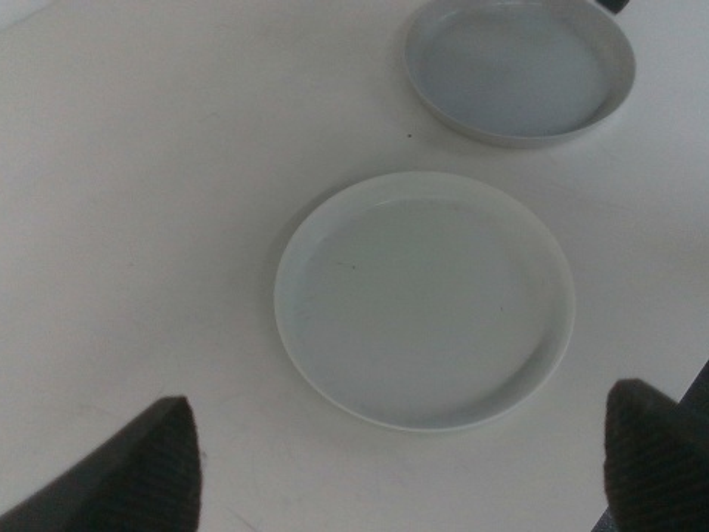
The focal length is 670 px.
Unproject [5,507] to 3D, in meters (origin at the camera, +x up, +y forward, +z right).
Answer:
(-0.133, 0.379, -0.192)

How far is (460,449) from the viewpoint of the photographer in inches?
15.39

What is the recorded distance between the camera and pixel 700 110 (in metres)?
0.545

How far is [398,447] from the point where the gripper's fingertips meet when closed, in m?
0.284

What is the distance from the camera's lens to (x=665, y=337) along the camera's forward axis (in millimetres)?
427

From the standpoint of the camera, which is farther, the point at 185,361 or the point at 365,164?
the point at 365,164

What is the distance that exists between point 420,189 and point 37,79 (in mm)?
352

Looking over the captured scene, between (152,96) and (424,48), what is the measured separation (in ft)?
0.800

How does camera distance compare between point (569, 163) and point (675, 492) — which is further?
point (569, 163)

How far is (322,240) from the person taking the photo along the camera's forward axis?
473mm

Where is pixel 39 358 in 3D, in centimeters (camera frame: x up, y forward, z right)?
(-5.8, 43.0, -19.7)

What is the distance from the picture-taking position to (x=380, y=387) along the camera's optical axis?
407 millimetres

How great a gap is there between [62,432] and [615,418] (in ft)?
1.210

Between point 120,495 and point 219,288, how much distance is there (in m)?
0.375

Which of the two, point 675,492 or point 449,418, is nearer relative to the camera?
point 675,492

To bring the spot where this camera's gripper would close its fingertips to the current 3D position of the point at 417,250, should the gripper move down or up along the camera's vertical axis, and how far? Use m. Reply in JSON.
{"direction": "up", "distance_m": 0.042}

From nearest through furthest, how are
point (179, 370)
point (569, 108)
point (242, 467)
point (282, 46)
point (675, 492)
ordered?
point (675, 492) → point (242, 467) → point (179, 370) → point (569, 108) → point (282, 46)

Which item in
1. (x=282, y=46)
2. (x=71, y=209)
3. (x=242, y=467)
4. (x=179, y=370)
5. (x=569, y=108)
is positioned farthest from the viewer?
(x=282, y=46)

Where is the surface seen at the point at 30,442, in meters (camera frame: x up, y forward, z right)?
(-0.103, 0.399, -0.188)

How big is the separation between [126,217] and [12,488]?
197mm

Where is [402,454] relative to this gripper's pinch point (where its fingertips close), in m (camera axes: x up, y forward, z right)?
(-0.079, 0.271, 0.019)

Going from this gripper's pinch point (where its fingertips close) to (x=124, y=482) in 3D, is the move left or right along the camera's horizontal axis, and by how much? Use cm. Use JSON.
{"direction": "left", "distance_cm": 4.0}

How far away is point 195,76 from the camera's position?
60.2 centimetres

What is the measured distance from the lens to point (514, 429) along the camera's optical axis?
1.301 feet

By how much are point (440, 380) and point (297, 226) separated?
0.160 m

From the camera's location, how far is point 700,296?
444mm

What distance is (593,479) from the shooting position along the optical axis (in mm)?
378
